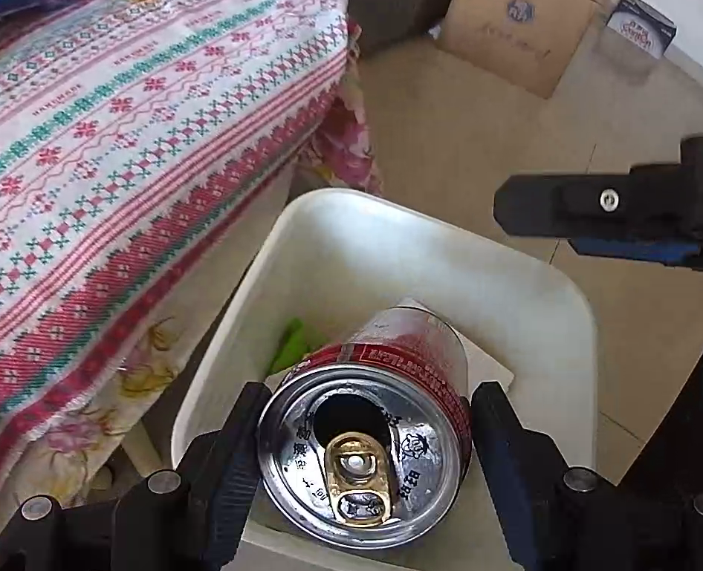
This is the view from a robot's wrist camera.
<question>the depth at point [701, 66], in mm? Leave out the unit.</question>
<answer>1875</answer>
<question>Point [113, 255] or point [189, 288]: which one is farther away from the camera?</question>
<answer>point [189, 288]</answer>
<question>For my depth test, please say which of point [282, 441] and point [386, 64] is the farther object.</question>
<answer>point [386, 64]</answer>
